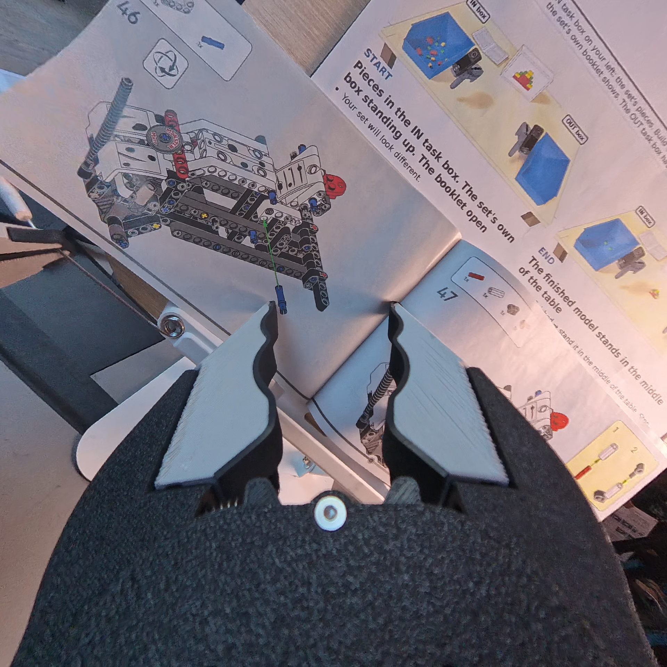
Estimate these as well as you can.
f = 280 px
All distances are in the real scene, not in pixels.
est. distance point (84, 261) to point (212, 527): 37 cm.
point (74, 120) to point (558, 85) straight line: 23 cm.
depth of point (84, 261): 30 cm.
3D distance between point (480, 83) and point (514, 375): 15 cm.
